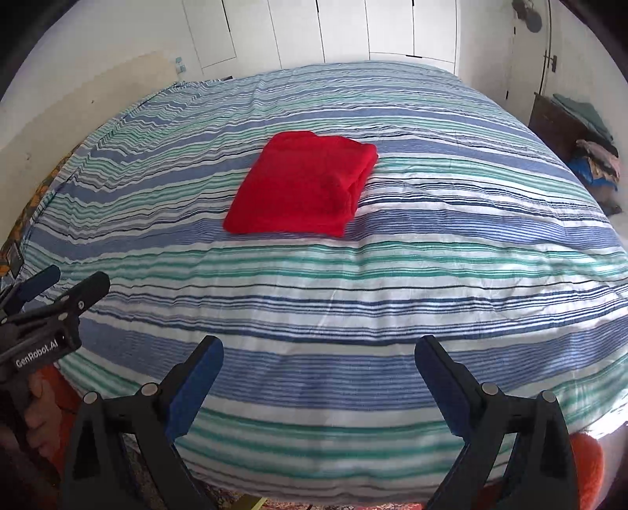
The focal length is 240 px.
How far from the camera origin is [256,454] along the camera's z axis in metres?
0.16

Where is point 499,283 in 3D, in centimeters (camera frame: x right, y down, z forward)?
(22.3, 1.7, 23.6)

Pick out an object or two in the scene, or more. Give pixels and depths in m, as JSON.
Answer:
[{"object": "red garment", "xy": [305, 187], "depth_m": 0.322}, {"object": "bed", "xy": [431, 274], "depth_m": 0.256}]

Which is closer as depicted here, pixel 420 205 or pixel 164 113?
pixel 420 205

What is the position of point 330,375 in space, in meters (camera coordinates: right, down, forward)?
(0.012, 0.095, 0.205)

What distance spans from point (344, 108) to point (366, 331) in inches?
24.19

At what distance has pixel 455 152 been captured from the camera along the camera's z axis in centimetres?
38.6

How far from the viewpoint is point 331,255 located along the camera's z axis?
0.958ft

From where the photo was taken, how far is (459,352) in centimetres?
20.1

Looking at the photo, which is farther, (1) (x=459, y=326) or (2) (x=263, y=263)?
(2) (x=263, y=263)

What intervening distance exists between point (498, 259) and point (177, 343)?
41.5 cm

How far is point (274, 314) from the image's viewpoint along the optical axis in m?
0.25

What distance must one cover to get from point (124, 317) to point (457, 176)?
58.1 cm

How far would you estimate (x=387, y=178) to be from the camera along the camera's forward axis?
0.36 meters

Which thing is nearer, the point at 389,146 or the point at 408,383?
the point at 408,383

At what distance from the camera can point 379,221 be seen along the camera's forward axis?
0.31m

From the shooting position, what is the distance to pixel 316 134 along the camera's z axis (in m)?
0.47

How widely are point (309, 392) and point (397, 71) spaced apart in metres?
1.36
